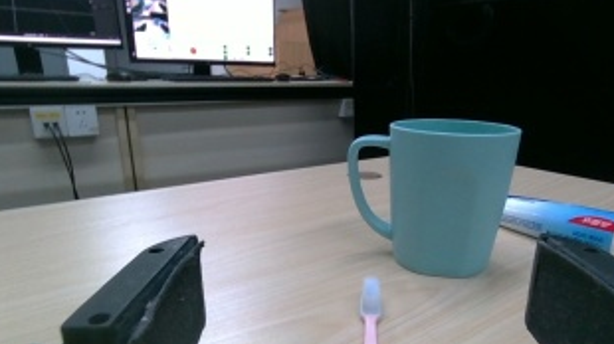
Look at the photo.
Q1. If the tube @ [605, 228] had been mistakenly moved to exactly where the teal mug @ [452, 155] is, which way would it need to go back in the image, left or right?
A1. right

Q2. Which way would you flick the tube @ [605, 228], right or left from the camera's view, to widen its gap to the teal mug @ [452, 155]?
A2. right

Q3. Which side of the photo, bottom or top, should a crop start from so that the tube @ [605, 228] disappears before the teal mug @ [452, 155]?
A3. bottom

